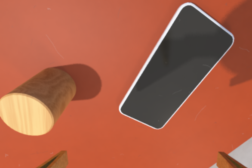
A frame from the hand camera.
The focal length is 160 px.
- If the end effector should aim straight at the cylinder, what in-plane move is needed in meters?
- left: 0.090 metres; up: 0.032 metres
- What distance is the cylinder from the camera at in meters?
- 0.135 metres
